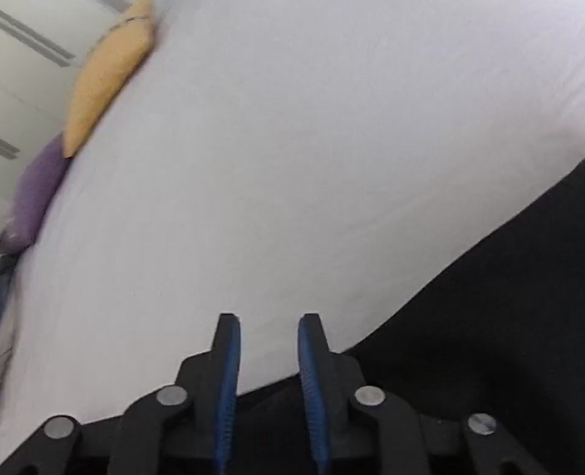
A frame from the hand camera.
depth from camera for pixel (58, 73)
198.0 centimeters.
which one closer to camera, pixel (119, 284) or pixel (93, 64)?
Pixel (119, 284).
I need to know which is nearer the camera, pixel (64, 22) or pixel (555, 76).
Pixel (555, 76).
